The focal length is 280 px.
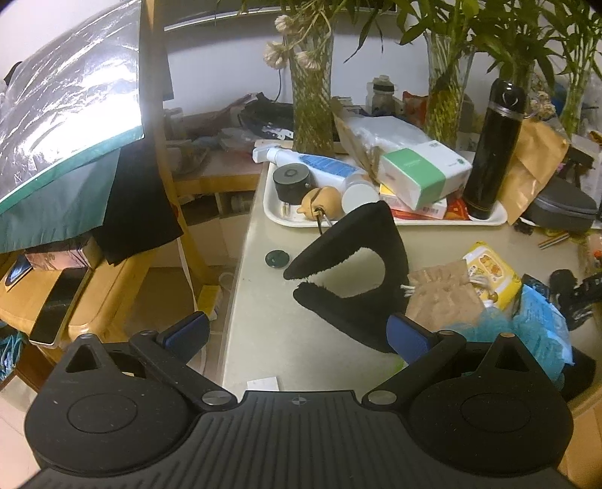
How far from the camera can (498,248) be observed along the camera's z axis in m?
0.364

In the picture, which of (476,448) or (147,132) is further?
(147,132)

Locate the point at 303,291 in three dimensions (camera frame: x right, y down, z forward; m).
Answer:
(0.003, 0.034, 0.231)

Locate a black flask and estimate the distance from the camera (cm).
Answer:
(493, 150), 33.5 cm

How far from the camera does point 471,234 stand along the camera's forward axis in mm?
388

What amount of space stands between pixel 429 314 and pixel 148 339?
9.81 inches

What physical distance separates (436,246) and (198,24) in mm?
972

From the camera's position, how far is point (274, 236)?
0.395 metres

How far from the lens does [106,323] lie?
0.324 meters

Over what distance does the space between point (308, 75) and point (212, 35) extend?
64.1cm

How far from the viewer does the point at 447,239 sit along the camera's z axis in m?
0.380

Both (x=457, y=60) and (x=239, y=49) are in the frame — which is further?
(x=239, y=49)

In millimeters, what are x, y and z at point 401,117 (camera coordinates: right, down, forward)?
(315, -407, 745)

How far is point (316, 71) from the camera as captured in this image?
410mm

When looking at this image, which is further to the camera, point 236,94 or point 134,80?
point 236,94

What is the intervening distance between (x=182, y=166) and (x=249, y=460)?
2.717 ft

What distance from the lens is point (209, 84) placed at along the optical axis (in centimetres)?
86.7

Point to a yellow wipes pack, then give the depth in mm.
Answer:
[489,274], 269 mm

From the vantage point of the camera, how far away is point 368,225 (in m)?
0.242

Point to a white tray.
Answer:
(271, 203)

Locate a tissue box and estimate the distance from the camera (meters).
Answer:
(421, 173), 0.354 meters

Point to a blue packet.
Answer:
(542, 331)

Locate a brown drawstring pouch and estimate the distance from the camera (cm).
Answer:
(444,296), 24.7 cm
